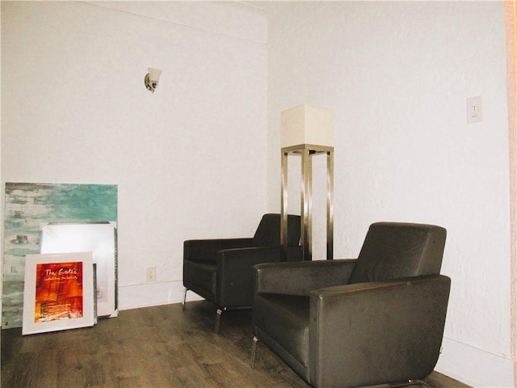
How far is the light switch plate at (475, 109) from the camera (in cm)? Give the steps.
Edges: (474, 96), (474, 122)
Physical span: about 13.8 cm
Span in pixels = 122 - 96 = 26 px
Focal length: about 360 px
Distance = focal length * physical span / span in pixels = 360 * 13.8 / 26 = 191.1 cm
